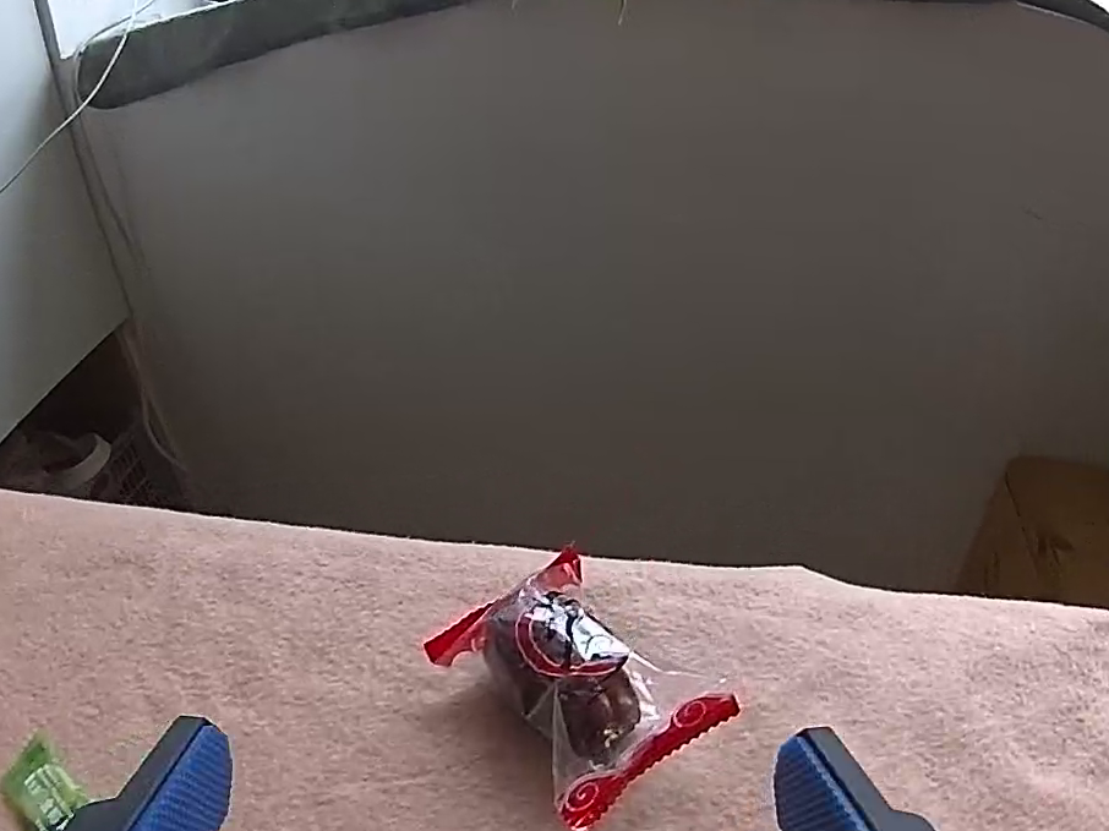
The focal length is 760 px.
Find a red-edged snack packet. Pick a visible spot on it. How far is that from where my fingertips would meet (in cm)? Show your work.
Where the fingertips would meet: pixel (503, 734), depth ≈ 12.9 cm
Red-edged snack packet: pixel (590, 694), depth ≈ 19.0 cm
Forward = object depth - fingertip depth = 19.0 - 12.9 = 6.1 cm
Right of the fingertips ≈ 2.3 cm
Down from the fingertips ≈ 0.7 cm
Total distance = √(forward² + right² + down²) = √(6.1² + 2.3² + 0.7²) = 6.6 cm
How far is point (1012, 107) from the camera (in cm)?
42.1
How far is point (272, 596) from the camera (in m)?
0.260
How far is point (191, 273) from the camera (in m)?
0.723
